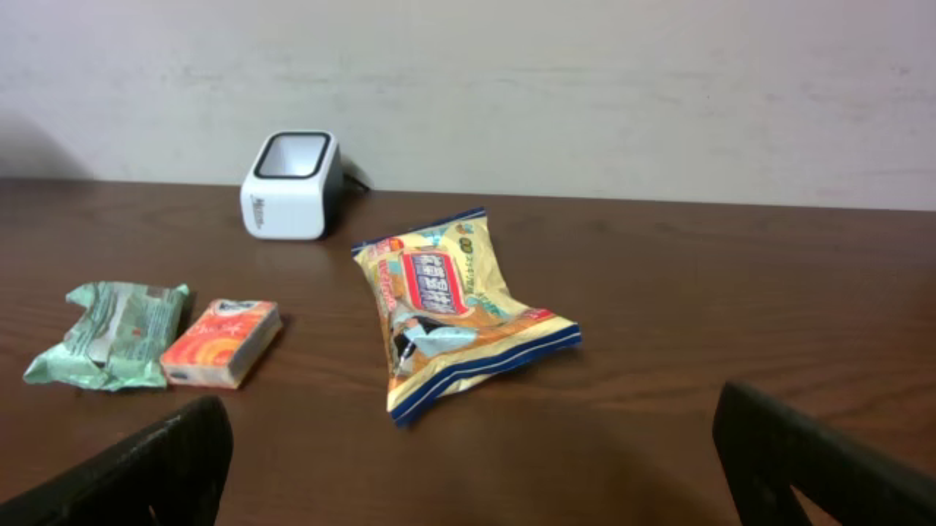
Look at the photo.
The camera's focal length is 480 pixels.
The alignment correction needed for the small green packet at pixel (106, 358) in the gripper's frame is 236 millimetres to the left and 115 millimetres down.
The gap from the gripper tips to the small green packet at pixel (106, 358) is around 318 millimetres.
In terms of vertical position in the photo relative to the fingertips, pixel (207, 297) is further up.
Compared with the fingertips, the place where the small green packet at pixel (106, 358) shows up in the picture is higher.
